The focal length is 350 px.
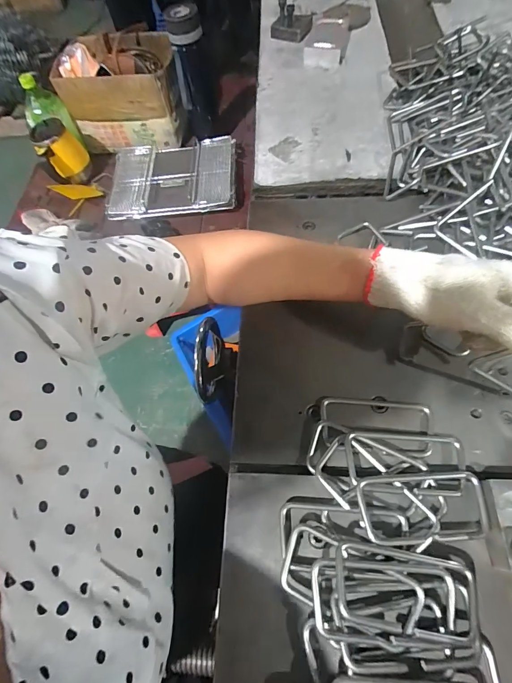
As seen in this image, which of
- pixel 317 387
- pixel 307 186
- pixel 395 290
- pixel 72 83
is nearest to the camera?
pixel 395 290

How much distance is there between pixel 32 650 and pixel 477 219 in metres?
0.56

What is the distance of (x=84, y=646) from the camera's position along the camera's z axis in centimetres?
22.4

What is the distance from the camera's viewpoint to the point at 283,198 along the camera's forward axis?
1.663ft

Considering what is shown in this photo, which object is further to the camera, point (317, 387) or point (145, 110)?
point (145, 110)

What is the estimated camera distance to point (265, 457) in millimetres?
337

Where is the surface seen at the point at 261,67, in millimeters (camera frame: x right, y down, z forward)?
(10, -511, 656)

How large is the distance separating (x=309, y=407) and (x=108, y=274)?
0.23m

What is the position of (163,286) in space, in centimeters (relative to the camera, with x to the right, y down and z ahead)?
(-9.3, -5.5, 35.0)

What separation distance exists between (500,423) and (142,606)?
35.3cm

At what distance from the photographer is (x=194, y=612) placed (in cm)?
44.9

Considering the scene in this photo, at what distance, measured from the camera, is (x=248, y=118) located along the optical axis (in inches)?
38.65

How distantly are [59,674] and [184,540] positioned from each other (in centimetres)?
32.7

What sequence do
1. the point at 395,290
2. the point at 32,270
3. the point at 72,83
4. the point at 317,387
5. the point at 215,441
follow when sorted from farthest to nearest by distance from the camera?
1. the point at 215,441
2. the point at 72,83
3. the point at 317,387
4. the point at 395,290
5. the point at 32,270

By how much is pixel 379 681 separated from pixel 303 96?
74.8 cm

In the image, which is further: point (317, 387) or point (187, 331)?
point (187, 331)

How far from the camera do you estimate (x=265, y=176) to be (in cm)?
51.6

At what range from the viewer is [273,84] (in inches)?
24.59

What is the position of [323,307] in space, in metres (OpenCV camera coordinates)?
(0.075, -0.037, 0.389)

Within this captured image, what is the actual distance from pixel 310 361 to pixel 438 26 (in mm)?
864

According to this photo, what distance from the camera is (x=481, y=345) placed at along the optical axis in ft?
0.98

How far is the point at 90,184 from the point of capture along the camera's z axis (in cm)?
95.8

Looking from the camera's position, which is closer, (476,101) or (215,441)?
(476,101)
